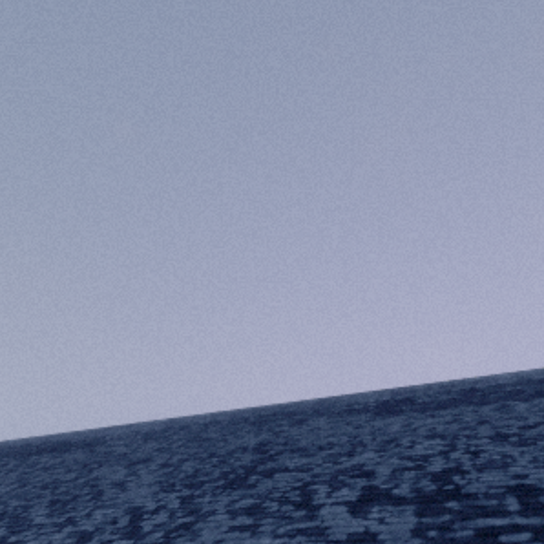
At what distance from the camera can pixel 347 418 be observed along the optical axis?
11.5 meters

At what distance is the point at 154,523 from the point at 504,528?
4.95m

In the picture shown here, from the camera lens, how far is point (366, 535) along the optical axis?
6270 millimetres

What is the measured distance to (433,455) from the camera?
8322 millimetres

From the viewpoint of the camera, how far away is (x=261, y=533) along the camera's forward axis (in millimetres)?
6985

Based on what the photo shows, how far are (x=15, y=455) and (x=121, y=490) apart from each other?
596cm

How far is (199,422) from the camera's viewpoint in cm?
1375

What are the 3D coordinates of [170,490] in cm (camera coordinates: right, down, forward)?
(-163, 367, 948)

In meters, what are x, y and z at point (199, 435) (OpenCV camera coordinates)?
(-1.53, 3.70, 12.76)

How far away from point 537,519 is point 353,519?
2204mm

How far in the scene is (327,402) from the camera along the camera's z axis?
12608 millimetres

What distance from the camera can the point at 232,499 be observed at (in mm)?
8414

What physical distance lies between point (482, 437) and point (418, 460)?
4.02 feet

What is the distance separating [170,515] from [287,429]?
377 cm

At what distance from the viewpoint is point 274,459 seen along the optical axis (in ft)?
32.4

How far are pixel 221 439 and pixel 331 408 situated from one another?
241cm

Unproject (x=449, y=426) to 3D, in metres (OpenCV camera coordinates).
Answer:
(3.10, 2.73, 9.53)

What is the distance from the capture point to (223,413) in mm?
13756
